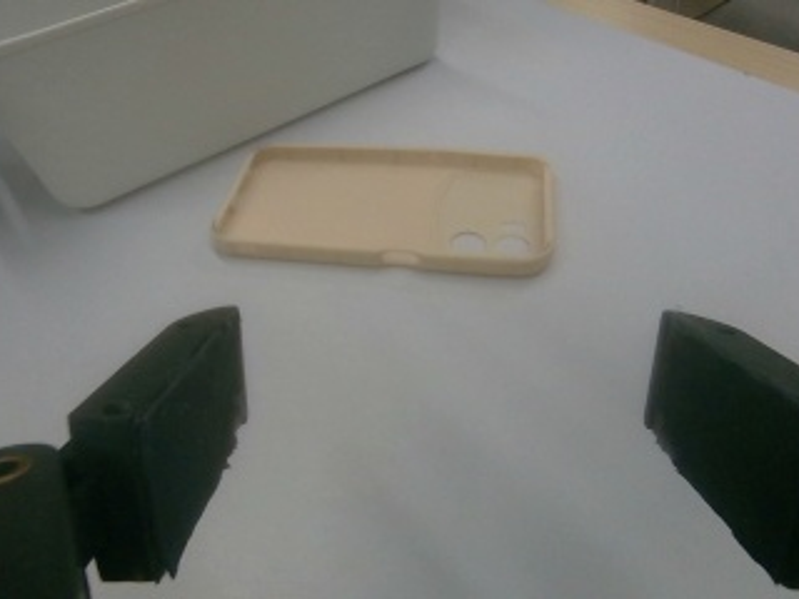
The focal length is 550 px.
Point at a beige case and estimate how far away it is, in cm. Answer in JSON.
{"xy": [420, 208], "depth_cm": 27.9}
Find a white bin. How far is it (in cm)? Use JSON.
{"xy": [123, 86], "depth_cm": 26.4}
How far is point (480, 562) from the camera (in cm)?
17.3
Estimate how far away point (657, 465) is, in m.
0.188
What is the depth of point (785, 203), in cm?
25.9
